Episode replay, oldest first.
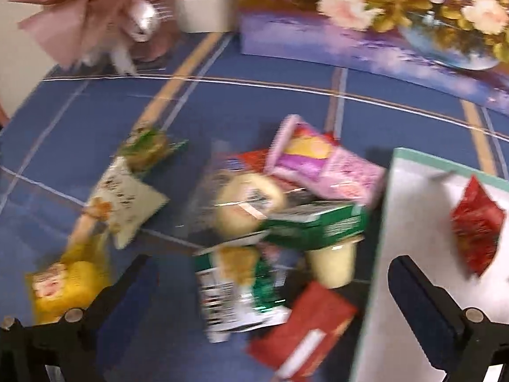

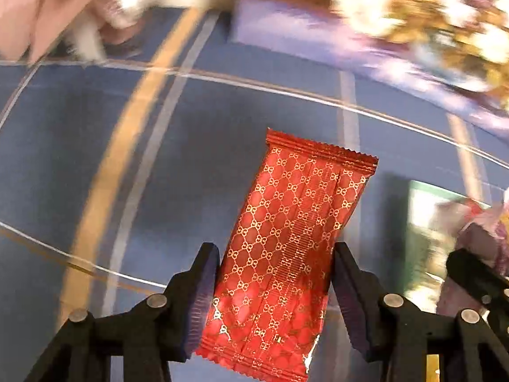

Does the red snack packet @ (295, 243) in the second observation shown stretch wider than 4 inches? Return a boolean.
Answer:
False
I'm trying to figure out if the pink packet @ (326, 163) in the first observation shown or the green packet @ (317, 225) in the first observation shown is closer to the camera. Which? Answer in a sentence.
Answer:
Of the two, the pink packet @ (326, 163) in the first observation shown and the green packet @ (317, 225) in the first observation shown, the one nearest the camera is the green packet.
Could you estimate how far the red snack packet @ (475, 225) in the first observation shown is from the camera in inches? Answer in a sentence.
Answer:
In camera coordinates, the red snack packet @ (475, 225) in the first observation shown has a depth of 7.0 inches.
